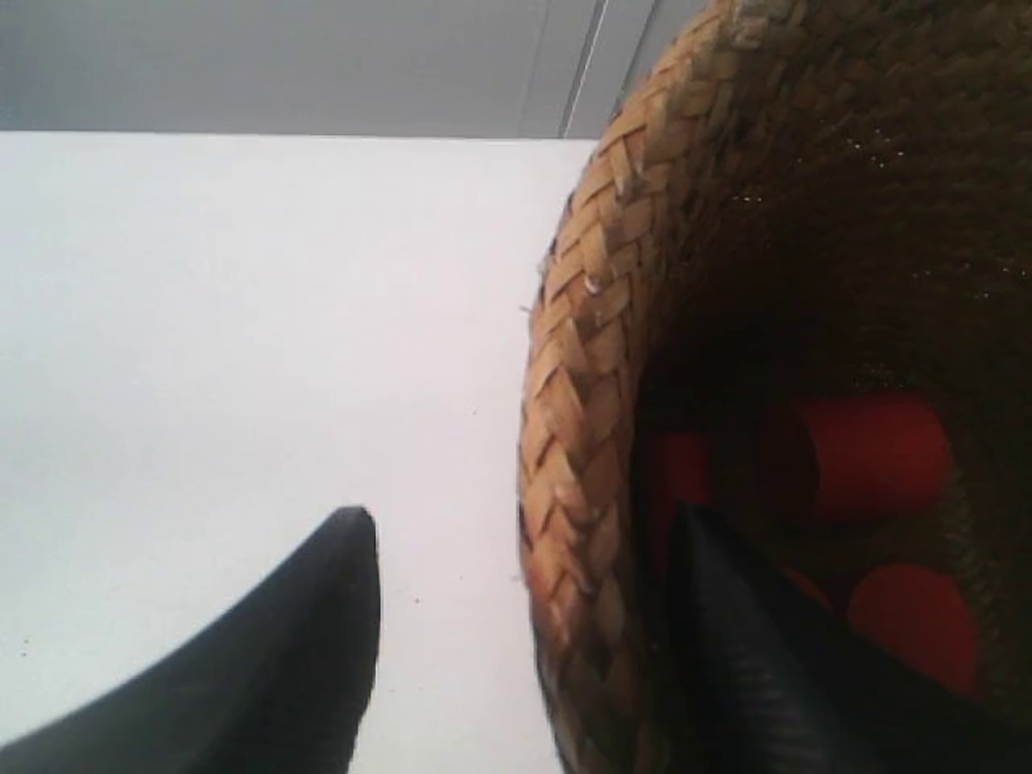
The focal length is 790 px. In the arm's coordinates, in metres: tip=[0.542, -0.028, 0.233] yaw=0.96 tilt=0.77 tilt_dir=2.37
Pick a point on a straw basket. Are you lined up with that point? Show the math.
Straw basket: at (797, 218)
Going straight down, the gripper lands at: (524, 563)
Offset right in the image ≈ 0.085 m
Offset up in the image ≈ 0.101 m
Image right, in the arm's axes = (cos(yaw), sin(yaw)) = (cos(0.96), sin(0.96)) = (0.574, 0.819)
Image up, in the arm's axes = (-sin(yaw), cos(yaw)) = (-0.819, 0.574)
Move = offset right × image right + offset up × image up = 0.085 × (0.574, 0.819) + 0.101 × (-0.819, 0.574) = (-0.034, 0.128) m
Goal = tip + move = (0.542, -0.028) + (-0.034, 0.128) = (0.508, 0.100) m
Distance to move = √((-0.034)² + 0.128²) = 0.132 m
Lined up (within 0.02 m)? 0.132 ≥ 0.02, so no
